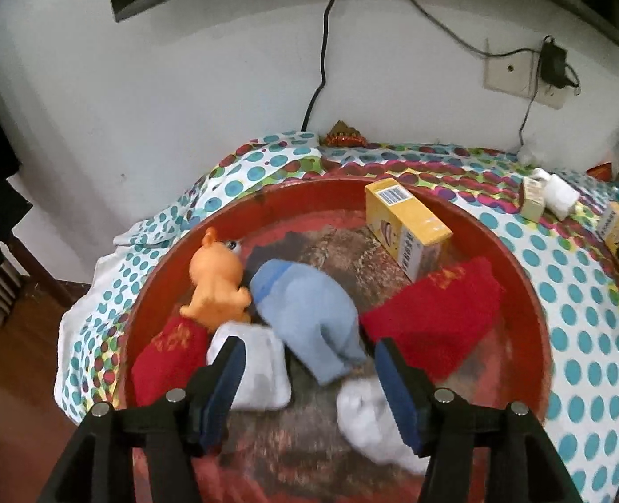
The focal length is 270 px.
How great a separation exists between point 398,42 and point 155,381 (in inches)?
18.26

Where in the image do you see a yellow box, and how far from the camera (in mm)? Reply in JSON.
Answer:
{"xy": [407, 227], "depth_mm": 197}

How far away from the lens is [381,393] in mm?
136

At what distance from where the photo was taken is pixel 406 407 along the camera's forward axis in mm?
73

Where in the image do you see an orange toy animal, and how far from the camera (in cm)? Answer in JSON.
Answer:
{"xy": [216, 281], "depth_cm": 19.1}

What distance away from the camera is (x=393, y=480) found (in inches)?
4.68

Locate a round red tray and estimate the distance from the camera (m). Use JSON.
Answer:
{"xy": [531, 308], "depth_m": 0.149}

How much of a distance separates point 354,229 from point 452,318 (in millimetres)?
149

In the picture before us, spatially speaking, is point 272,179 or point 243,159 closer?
point 272,179

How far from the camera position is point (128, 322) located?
0.603ft

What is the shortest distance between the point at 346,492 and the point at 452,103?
0.482 m

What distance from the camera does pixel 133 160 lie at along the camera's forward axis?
0.493 meters

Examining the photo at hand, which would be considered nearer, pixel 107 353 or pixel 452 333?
pixel 452 333

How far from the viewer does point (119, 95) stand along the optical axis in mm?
374

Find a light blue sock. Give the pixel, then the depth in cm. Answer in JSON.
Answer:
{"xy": [310, 312], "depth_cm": 16.1}

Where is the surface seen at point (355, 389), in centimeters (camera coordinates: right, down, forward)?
(2.6, 7.9, 14.1)

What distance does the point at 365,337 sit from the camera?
7.22 inches

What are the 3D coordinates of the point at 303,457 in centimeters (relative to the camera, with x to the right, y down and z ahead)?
(-0.4, 13.1, 13.8)

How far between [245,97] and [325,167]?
188 mm

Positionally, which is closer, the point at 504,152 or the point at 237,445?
the point at 237,445

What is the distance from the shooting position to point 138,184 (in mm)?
542
